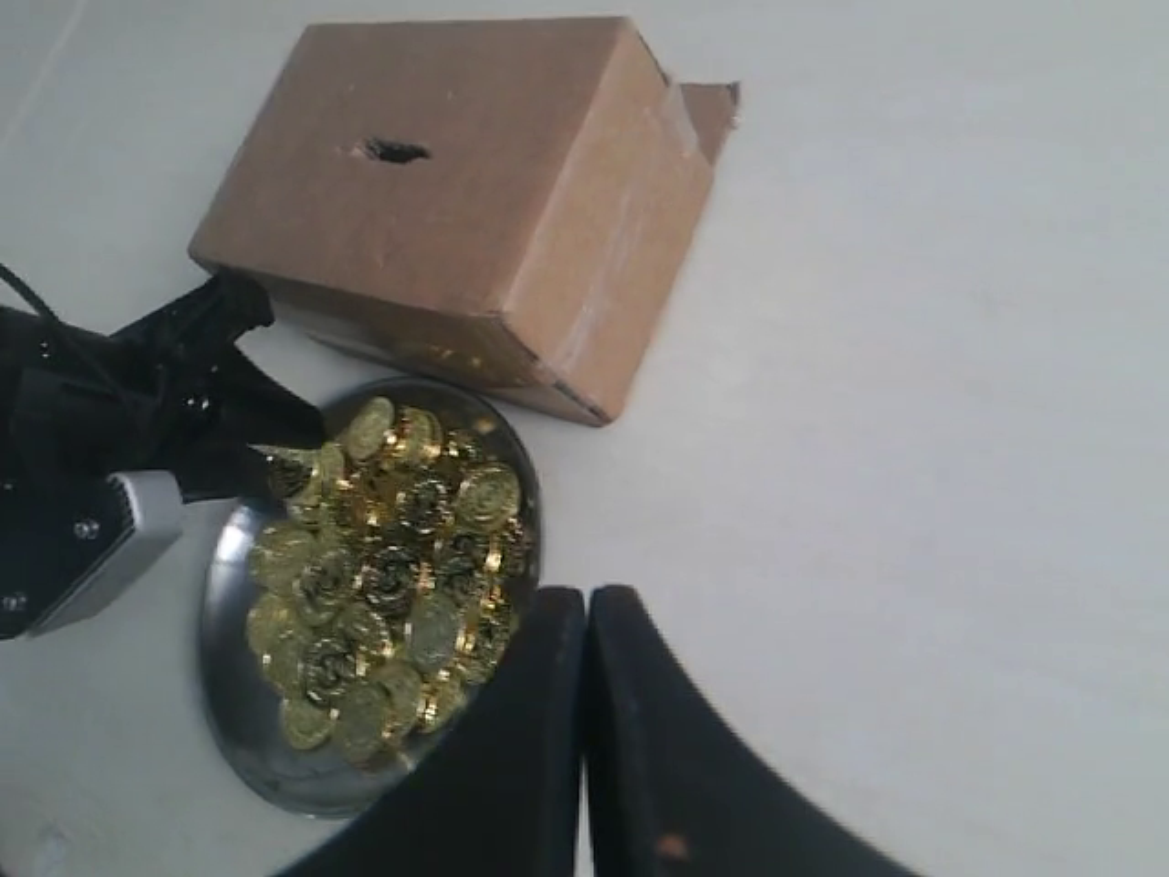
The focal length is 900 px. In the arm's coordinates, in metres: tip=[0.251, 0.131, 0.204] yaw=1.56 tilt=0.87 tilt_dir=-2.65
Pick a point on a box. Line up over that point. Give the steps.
Box: at (464, 200)
Where the gripper would land: (906, 721)
Offset right in the picture ≈ -0.129 m
Offset up in the picture ≈ 0.193 m
Picture right, in the arm's axes = (cos(yaw), sin(yaw)) = (cos(1.56), sin(1.56)) = (0.011, 1.000)
Picture up, in the arm's axes = (-sin(yaw), cos(yaw)) = (-1.000, 0.011)
Move = offset right × picture right + offset up × picture up = -0.129 × (0.011, 1.000) + 0.193 × (-1.000, 0.011) = (-0.194, -0.127) m
Goal = tip + move = (0.251, 0.131) + (-0.194, -0.127) = (0.057, 0.004) m
Distance to move = √((-0.194)² + (-0.127)²) = 0.232 m
Lined up already (within 0.02 m)? 0.232 ≥ 0.02, so no
